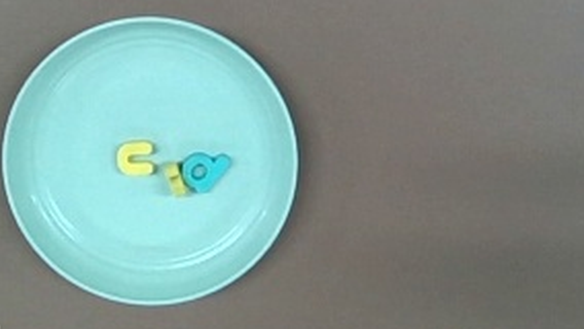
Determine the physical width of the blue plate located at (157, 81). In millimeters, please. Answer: 199 millimeters.
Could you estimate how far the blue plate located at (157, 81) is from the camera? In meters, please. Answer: 0.547 meters.
